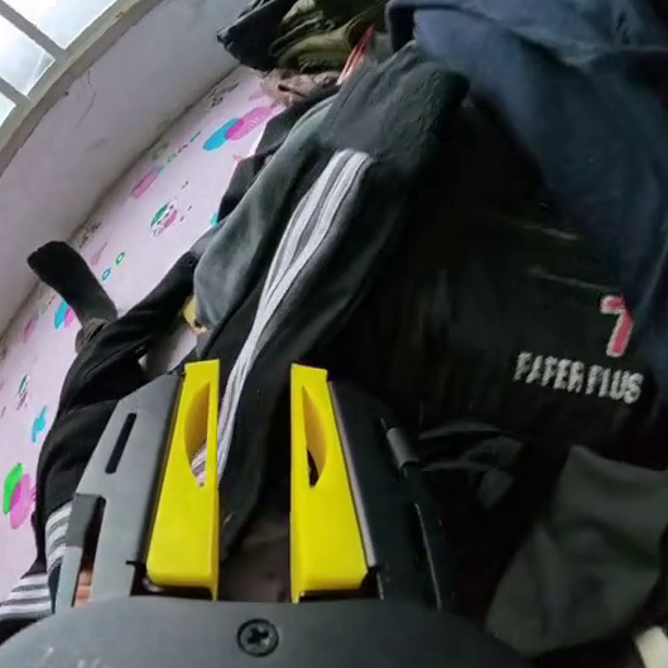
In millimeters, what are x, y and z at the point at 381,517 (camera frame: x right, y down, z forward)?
(12, 38, 69)

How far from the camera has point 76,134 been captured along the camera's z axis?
1.009 meters

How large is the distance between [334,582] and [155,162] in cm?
135.3

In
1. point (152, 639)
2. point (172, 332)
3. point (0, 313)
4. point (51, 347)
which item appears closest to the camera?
point (152, 639)

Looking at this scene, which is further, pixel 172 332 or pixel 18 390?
pixel 18 390

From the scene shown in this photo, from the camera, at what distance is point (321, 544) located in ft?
0.204

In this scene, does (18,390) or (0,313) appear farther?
(0,313)

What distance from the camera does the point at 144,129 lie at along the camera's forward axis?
116.3cm

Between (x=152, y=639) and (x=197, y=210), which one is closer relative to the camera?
(x=152, y=639)

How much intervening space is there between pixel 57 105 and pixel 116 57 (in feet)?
0.951

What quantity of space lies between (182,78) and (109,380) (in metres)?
1.308

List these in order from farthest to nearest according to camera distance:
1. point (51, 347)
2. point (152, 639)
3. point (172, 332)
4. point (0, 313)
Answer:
1. point (0, 313)
2. point (51, 347)
3. point (172, 332)
4. point (152, 639)

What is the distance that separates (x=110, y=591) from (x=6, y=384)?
148.4 centimetres

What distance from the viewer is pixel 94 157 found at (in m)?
1.104

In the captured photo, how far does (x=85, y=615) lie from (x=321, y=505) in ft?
0.166

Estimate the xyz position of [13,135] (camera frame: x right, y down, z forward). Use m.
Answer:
(-1.145, -0.802, 0.848)

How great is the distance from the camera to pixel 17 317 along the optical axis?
114.9 centimetres

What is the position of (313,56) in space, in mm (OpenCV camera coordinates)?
(-13, -613, 657)

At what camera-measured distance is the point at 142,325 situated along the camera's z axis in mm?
540

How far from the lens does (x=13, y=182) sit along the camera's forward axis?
93.8cm

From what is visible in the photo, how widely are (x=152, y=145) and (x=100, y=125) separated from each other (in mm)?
229

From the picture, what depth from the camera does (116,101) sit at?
1.033 meters

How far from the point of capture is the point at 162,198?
35.36 inches
